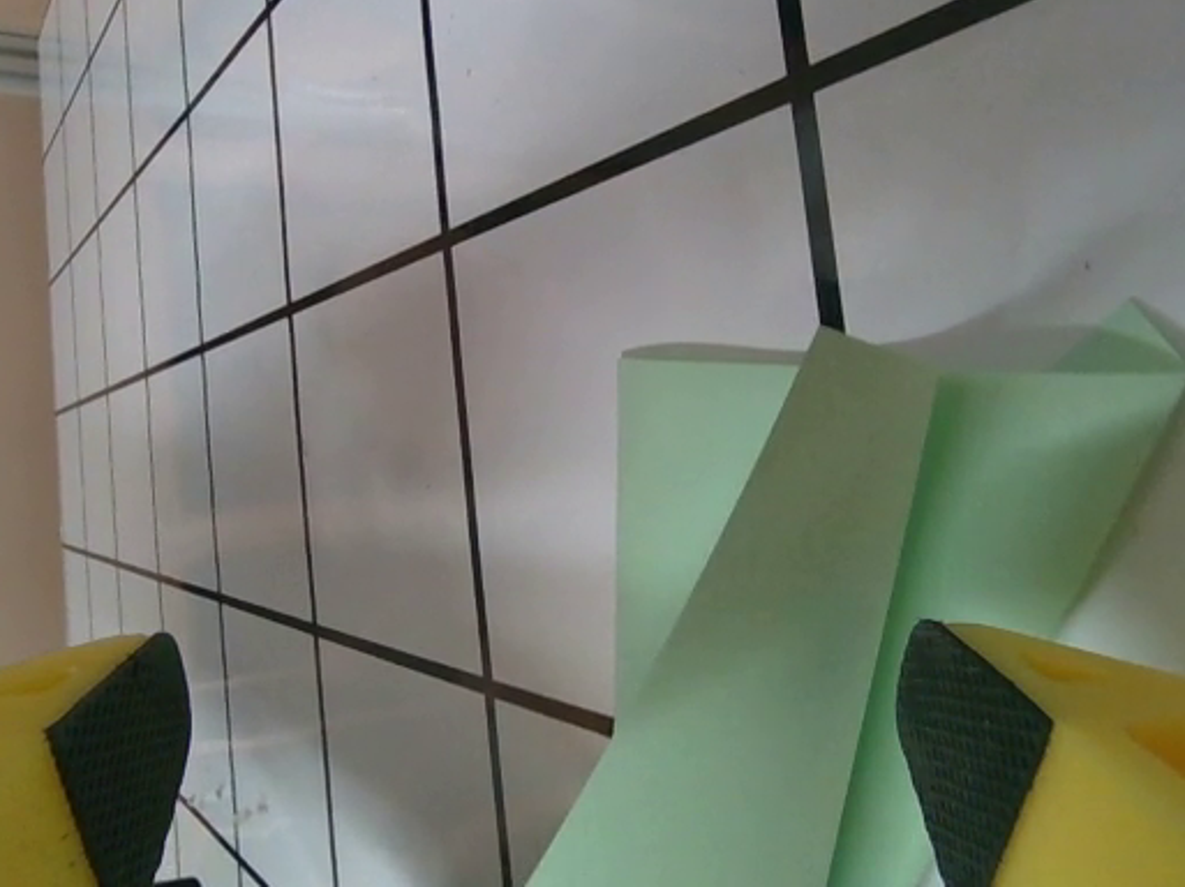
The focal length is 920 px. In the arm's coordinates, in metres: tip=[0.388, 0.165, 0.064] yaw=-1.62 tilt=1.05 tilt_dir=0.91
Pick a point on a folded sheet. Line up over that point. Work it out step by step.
Folded sheet: pixel (828, 564)
Going straight down, the gripper lands at: (780, 622)
Gap right in the image ≈ 0.005 m
Gap up in the image ≈ 0.007 m
Image right, in the arm's axes = (cos(yaw), sin(yaw)) = (cos(-1.62), sin(-1.62)) = (-0.049, -0.999)
Image up, in the arm's axes = (-sin(yaw), cos(yaw)) = (0.999, -0.049)
Move = gap right × image right + gap up × image up = 0.005 × (-0.049, -0.999) + 0.007 × (0.999, -0.049) = (0.007, -0.005) m
Goal = tip + move = (0.388, 0.165) + (0.007, -0.005) = (0.395, 0.160) m
Distance to move = √(0.007² + (-0.005)²) = 0.009 m
Lined up already (within 0.02 m)? 0.009 < 0.02, so yes
